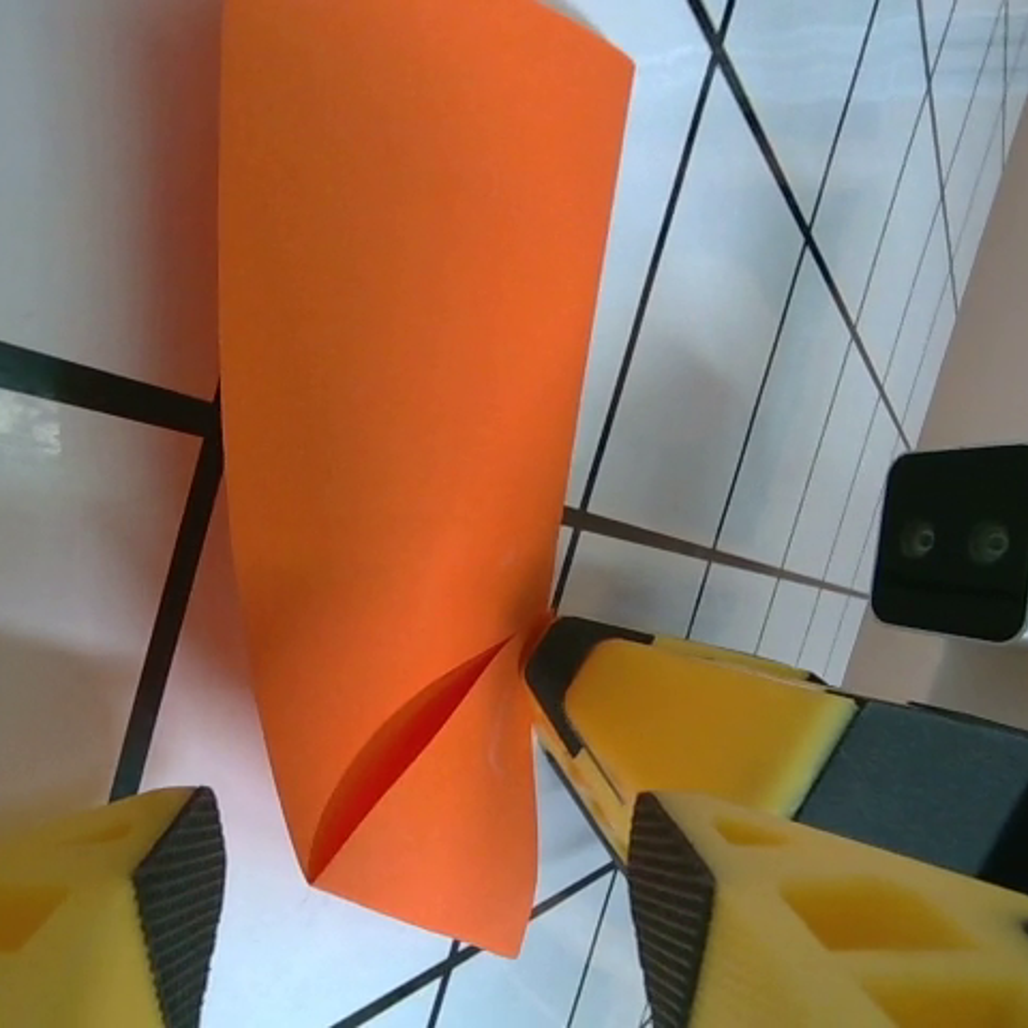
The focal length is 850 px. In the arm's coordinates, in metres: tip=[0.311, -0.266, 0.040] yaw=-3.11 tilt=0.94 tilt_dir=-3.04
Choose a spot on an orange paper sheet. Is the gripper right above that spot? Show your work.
Orange paper sheet: at (420, 165)
Where the gripper would land: (281, 750)
Offset right in the picture ≈ 0.029 m
Offset up in the picture ≈ 0.068 m
Picture right, in the arm's axes = (cos(yaw), sin(yaw)) = (cos(-3.11), sin(-3.11)) = (-1.000, -0.032)
Picture up, in the arm's axes = (-sin(yaw), cos(yaw)) = (0.032, -1.000)
Move = offset right · picture right + offset up · picture up = 0.029 · (-1.000, -0.032) + 0.068 · (0.032, -1.000) = (-0.027, -0.069) m
Target = tip + move = (0.311, -0.266) + (-0.027, -0.069) = (0.284, -0.335) m
Length of the move = √((-0.027)² + (-0.069)²) = 0.074 m
Lined up (within 0.02 m)? 0.074 ≥ 0.02, so no
